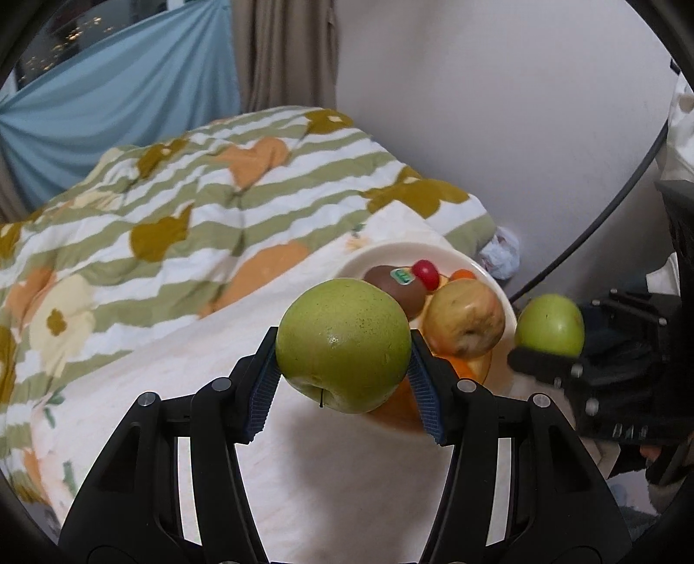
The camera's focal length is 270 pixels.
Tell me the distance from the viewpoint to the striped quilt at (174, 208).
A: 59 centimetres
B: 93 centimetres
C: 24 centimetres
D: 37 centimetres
A
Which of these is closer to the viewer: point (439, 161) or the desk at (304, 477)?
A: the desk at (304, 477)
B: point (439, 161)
A
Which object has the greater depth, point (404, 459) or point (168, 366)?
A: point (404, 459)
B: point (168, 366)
B
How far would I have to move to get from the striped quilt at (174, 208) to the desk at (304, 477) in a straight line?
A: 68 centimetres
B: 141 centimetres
A
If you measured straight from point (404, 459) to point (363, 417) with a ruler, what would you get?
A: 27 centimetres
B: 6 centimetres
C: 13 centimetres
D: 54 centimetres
B
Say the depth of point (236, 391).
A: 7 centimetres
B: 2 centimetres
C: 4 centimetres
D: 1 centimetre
A
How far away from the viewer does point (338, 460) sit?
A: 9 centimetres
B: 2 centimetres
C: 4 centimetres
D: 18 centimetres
D
